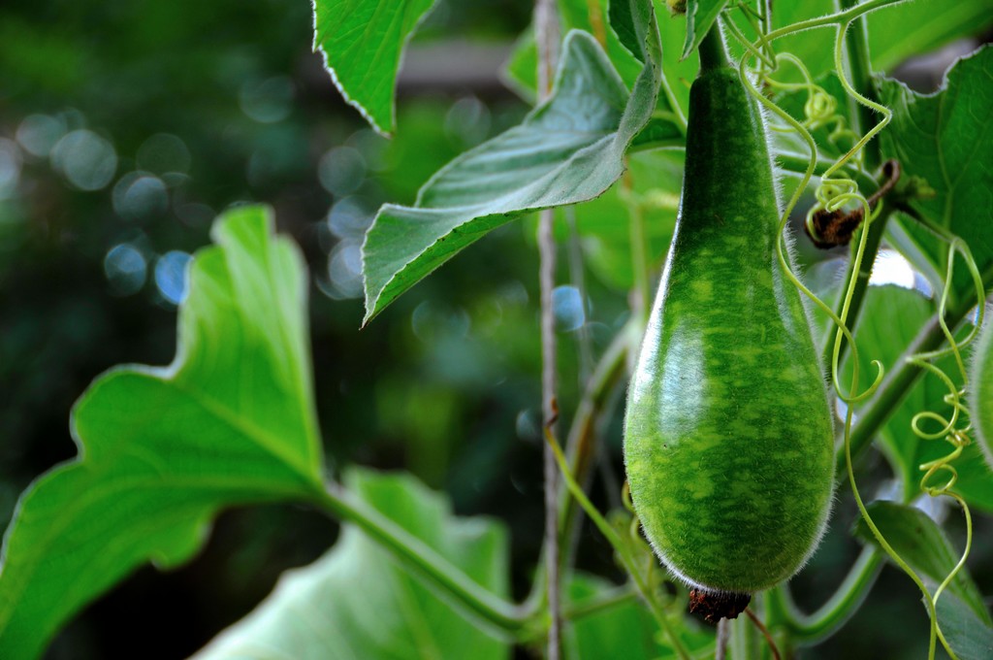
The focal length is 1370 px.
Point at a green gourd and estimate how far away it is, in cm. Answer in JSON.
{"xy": [727, 368], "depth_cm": 33.2}
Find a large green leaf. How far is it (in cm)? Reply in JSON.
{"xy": [513, 173], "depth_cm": 40.4}
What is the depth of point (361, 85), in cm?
41.2
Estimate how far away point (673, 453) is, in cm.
33.3
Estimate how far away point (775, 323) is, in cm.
33.7
